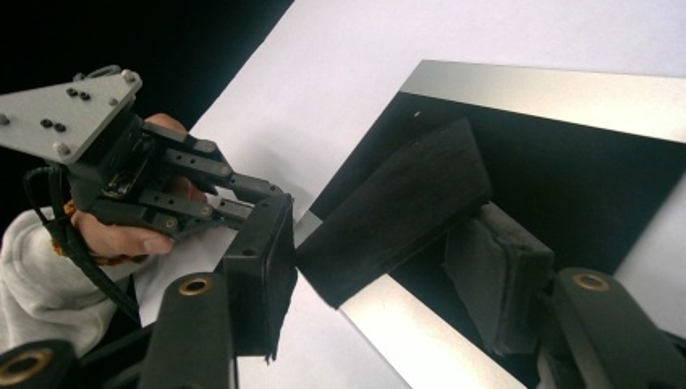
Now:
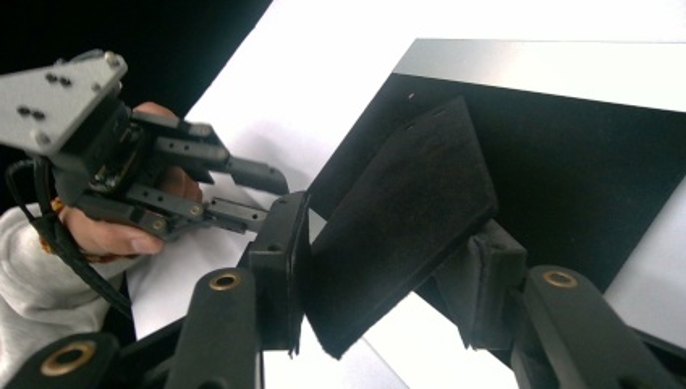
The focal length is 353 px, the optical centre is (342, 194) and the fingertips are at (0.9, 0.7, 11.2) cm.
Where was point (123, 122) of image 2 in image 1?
[136, 133]
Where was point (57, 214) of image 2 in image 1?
[69, 218]
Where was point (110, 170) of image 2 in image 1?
[122, 178]
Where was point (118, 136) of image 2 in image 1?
[131, 146]
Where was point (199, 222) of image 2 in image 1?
[209, 222]
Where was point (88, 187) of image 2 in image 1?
[101, 193]
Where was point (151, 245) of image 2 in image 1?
[162, 245]
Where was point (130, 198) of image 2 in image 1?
[142, 202]
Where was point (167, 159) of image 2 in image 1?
[175, 169]
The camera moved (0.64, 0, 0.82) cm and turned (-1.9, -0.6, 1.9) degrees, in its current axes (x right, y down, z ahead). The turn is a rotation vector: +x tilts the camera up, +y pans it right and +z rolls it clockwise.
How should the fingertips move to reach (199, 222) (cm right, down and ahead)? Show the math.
In image 1: (209, 222)
Lens distortion: small
With the camera's turn undone = (209, 222) rotated by (1.9, 0.6, -1.9) degrees = (214, 214)
Shift in x = 214 - 199 = 15 px
Pixels from centre = 214 - 342 = -128 px
Depth = (focal length * move right - pixels from centre * move ahead) / shift = (353 * 0.64 - (-128) * 0.82) / 15 = (225.92 - (-104.96)) / 15 = 330.88 / 15 = 22.1 cm
Right of the camera = (x - centre x) * depth / focal length = (199 - 342) * 22.1 / 353 = -9.0 cm
Down from the camera = (y - centre y) * depth / focal length = (222 - 194) * 22.1 / 353 = 1.8 cm
From the fingertips = (right, down, depth) - fingertips = (-9.0, 1.8, 22.1) - (0.9, 0.7, 11.2) = (-9.9, 1.1, 10.9) cm
Would the fingertips close on that exact spot? no
